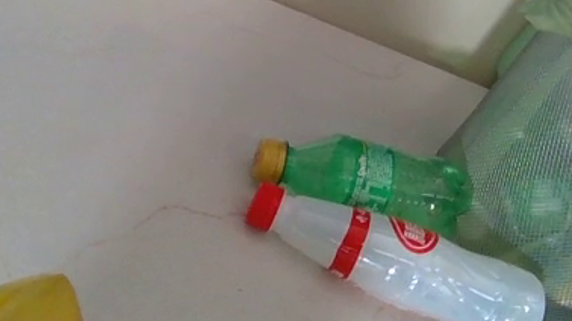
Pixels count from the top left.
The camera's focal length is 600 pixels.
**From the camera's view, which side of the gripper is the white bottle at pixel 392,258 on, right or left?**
Right

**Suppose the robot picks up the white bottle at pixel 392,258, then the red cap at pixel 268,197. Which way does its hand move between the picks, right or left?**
Left

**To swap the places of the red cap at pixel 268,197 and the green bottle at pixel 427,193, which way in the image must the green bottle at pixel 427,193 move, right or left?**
Left

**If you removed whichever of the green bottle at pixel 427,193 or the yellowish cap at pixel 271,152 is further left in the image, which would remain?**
The green bottle

